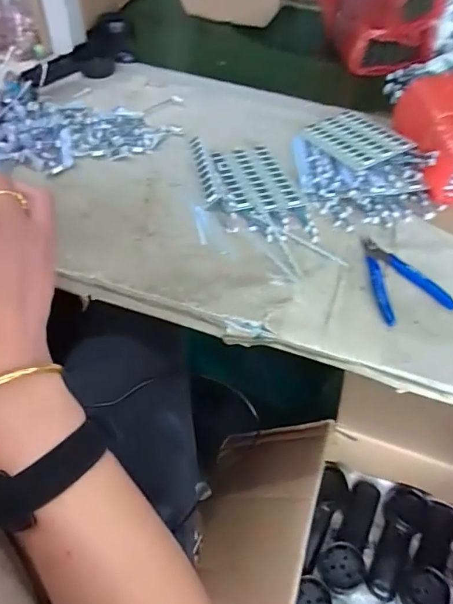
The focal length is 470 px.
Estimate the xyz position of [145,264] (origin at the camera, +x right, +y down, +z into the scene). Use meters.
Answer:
(-0.085, -0.040, 0.495)

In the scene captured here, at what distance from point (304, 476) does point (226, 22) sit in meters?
0.867

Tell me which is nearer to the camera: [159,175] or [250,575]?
[250,575]

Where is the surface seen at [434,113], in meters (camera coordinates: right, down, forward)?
(0.250, -0.226, 0.555)

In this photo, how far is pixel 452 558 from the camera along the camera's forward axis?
0.643 m

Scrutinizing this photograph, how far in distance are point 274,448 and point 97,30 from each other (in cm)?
77.4

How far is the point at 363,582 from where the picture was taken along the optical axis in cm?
61.0

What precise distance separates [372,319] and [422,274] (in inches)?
3.35

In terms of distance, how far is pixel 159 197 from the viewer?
0.569m

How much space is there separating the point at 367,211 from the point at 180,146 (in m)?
0.263

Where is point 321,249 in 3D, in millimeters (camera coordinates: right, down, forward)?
(108, -59, 523)

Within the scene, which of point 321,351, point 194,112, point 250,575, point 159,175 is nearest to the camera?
point 321,351

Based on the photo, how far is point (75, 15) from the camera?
0.824m

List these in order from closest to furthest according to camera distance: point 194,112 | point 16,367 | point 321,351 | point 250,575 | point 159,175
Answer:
1. point 16,367
2. point 321,351
3. point 250,575
4. point 159,175
5. point 194,112

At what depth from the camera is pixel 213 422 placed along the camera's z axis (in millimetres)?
1095

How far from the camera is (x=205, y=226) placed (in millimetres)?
539

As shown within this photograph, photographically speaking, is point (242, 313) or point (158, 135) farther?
point (158, 135)

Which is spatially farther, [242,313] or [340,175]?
[340,175]

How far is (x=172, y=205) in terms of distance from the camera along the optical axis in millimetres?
561

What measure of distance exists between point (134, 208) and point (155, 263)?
0.096 meters

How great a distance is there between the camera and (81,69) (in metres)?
0.729

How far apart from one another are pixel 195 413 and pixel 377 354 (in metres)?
0.732

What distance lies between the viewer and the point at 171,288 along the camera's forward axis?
1.562 feet
